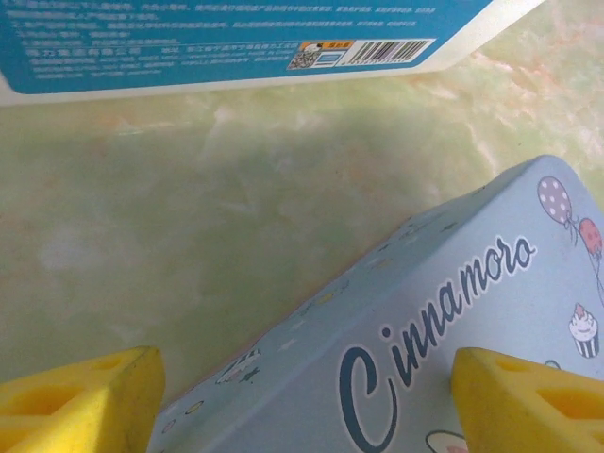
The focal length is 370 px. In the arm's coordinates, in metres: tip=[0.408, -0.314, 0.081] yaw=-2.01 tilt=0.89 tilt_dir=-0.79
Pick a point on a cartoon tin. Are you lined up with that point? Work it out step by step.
Cartoon tin: pixel (424, 330)
Where the gripper would land if lowered vertically: (306, 342)
Gap right in the image ~ 0.028 m
Gap up in the image ~ 0.003 m
Image right, in the arm's axes = (cos(yaw), sin(yaw)) = (cos(-2.01), sin(-2.01)) = (-0.425, -0.905)
Image up, in the arm's axes = (-sin(yaw), cos(yaw)) = (0.905, -0.425)
Move = gap right * image right + gap up * image up = 0.028 * (-0.425, -0.905) + 0.003 * (0.905, -0.425) = (-0.009, -0.027) m
New position = tip + move = (0.408, -0.314) + (-0.009, -0.027) = (0.399, -0.341) m
Length of the move = sqrt((-0.009)**2 + (-0.027)**2) = 0.028 m
Lined up (within 0.02 m)? 0.028 >= 0.02, so no
